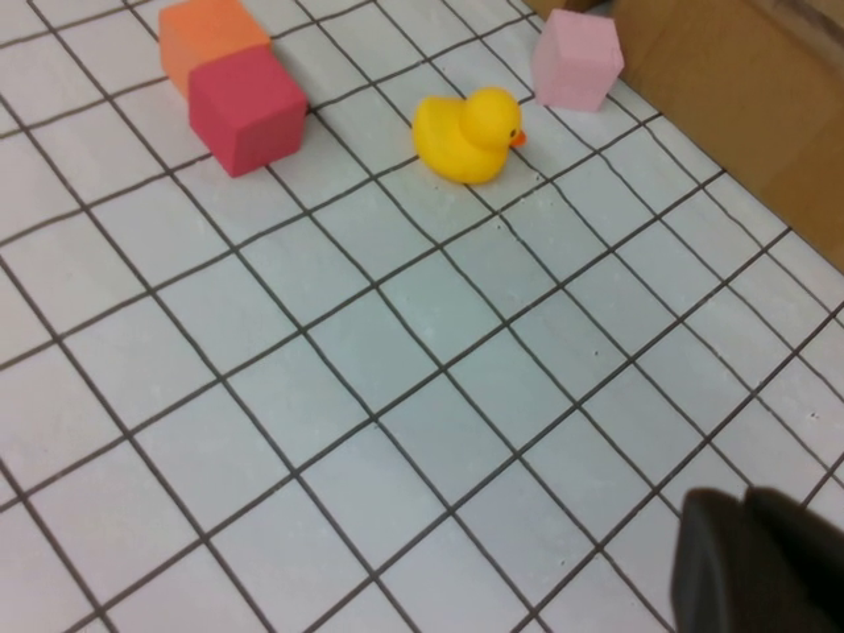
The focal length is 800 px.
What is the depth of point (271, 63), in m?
0.35
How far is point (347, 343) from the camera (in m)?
0.34
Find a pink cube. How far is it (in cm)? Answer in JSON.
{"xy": [578, 60], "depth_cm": 41.0}
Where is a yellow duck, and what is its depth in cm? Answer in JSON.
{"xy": [464, 136], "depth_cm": 37.9}
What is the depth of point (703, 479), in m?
0.35
